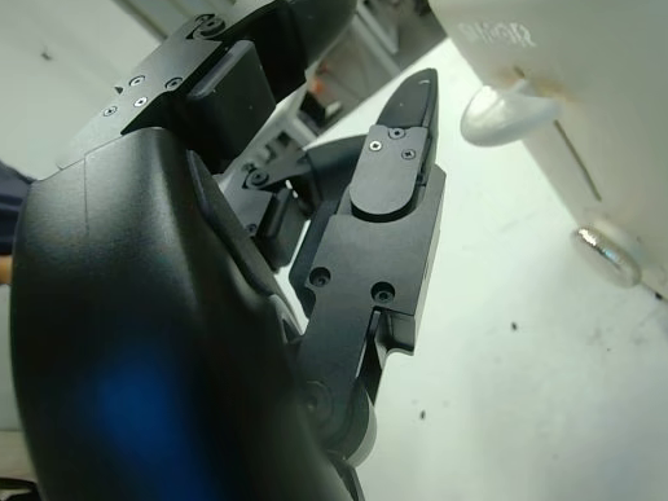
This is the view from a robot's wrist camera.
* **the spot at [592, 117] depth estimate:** 135 millimetres
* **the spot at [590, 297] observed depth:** 252 millimetres
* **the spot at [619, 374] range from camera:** 219 millimetres
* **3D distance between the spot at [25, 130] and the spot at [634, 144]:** 2589 millimetres
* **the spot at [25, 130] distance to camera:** 1925 millimetres
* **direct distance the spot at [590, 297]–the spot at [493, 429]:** 101 millimetres
